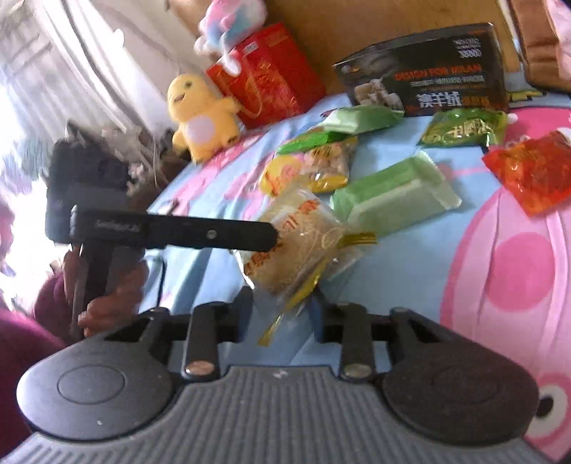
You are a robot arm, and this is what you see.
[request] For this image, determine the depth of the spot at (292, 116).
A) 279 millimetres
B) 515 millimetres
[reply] B
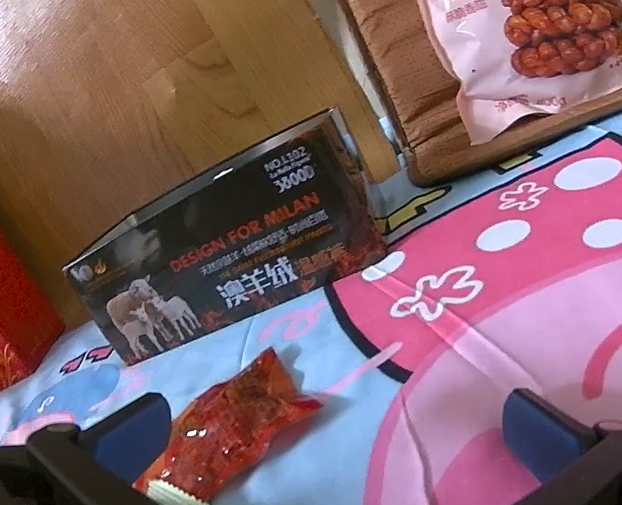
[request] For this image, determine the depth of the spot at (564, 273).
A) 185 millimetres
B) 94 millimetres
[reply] A
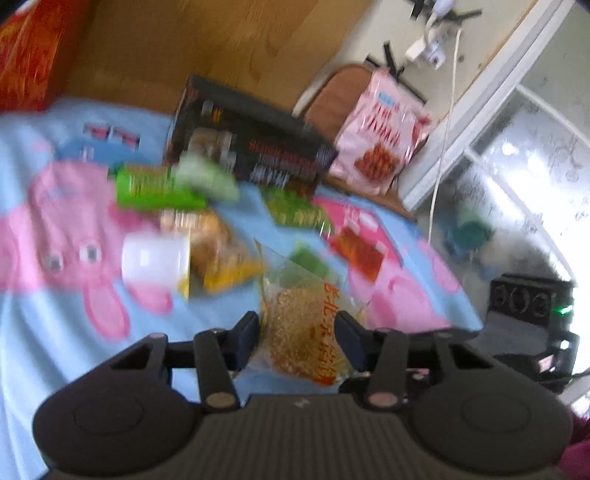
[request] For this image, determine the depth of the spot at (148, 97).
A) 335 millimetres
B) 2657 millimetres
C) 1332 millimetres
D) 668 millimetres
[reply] A
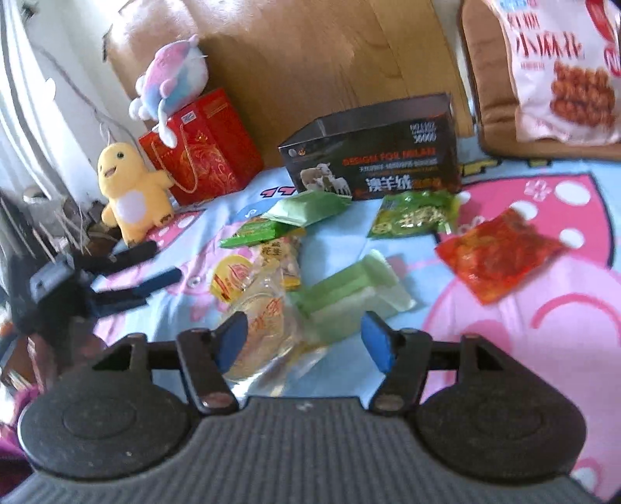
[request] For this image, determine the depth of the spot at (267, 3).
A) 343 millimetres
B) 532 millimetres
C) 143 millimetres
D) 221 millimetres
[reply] A
